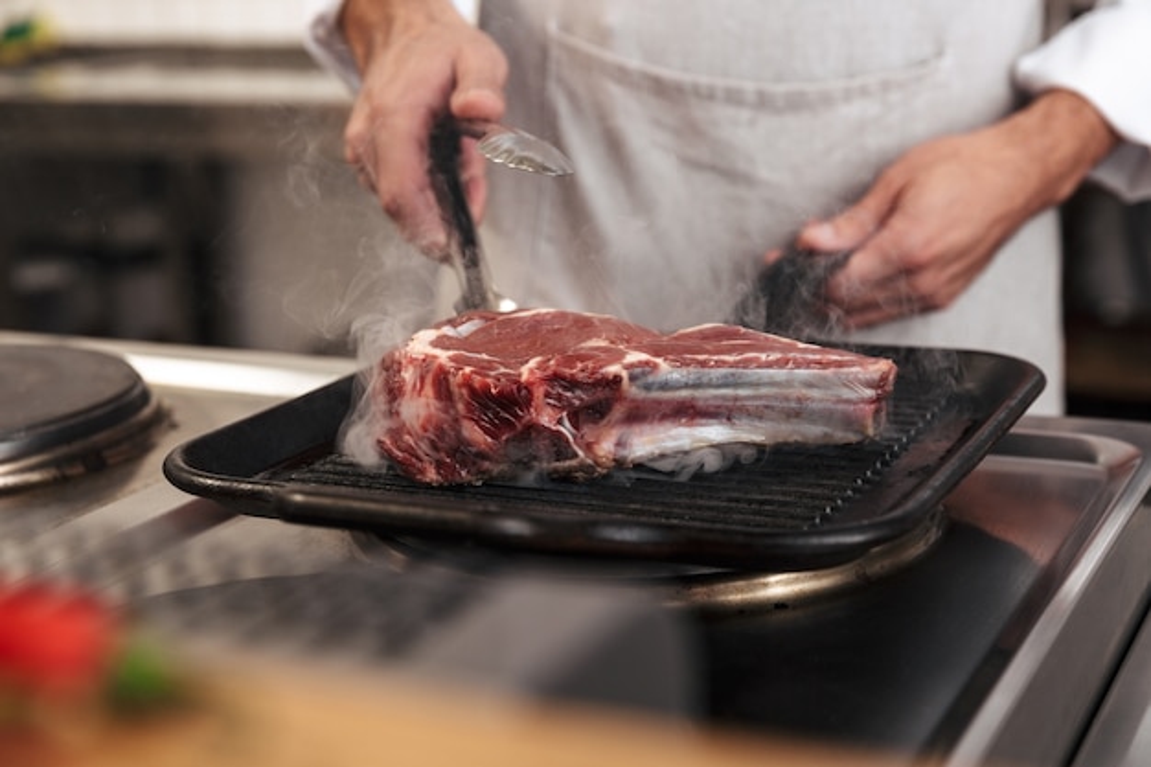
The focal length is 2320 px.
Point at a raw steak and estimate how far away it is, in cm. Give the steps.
Position in the image: (609, 394)
Edges: (374, 401), (892, 383)
Span in the image = sqrt((892 - 374)^2 + (401 - 383)^2) = 518 px
True span: about 19.5 cm
Depth = focal length * true span / span in the image = 2320 * 19.5 / 518 = 87.3 cm
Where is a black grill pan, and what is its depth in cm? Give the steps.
Position in the image: (642, 503)
Edges: (171, 480), (980, 458)
Span in the image = sqrt((980 - 171)^2 + (480 - 458)^2) = 809 px
True span: about 28.9 cm
Depth = focal length * true span / span in the image = 2320 * 28.9 / 809 = 82.9 cm
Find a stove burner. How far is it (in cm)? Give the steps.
Position in the image: (672, 574)
Edges: (363, 552), (920, 558)
Span in the image = sqrt((920 - 363)^2 + (558 - 552)^2) = 557 px
True span: about 19.0 cm
Depth = focal length * true span / span in the image = 2320 * 19.0 / 557 = 79.1 cm
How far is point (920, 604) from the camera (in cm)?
78.4
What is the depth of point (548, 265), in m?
1.236
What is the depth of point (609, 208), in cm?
121.2
